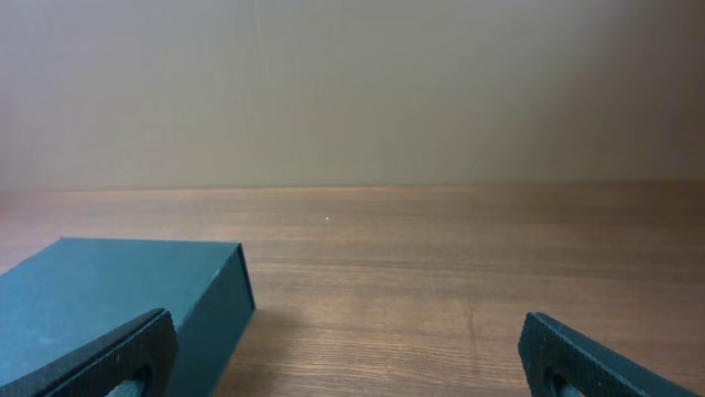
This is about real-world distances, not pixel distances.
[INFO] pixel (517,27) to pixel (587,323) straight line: 41 centimeters.
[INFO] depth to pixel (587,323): 33 centimeters.
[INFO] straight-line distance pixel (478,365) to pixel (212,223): 42 centimeters.
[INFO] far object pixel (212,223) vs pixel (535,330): Pixel (212,223).
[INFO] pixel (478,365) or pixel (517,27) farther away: Pixel (517,27).
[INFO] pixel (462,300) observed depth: 37 centimeters.
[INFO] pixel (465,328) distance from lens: 33 centimeters.
